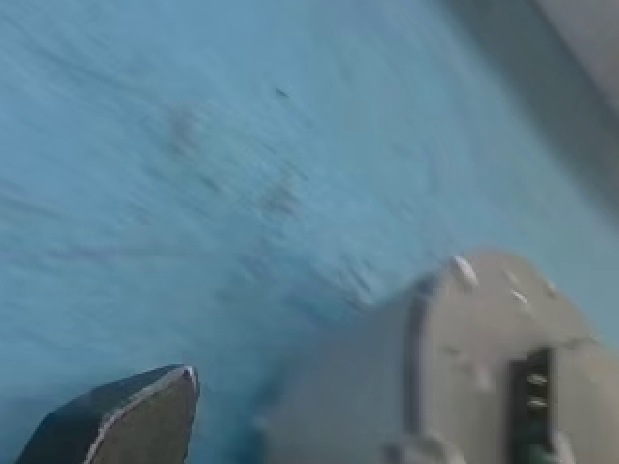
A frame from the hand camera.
**Question:** Check whether the surface at (51, 463) lies at a greater depth than the surface at (304, 288).
**Answer:** No

**Question:** Depth to the surface at (100, 374), please.
**Answer:** Estimated at 108 mm.

**Question:** The surface at (55, 369) — depth?
**Answer:** Estimated at 103 mm.

**Question:** Find out if the surface at (392, 341) is farther than 78 mm from the camera
**Answer:** Yes

**Question:** Could you estimate how far the surface at (218, 376) is from the camera?
**Answer:** Roughly 127 mm from the viewpoint.

**Question:** Give the depth of the surface at (102, 324) relative to the camera.
**Answer:** 114 mm, roughly.

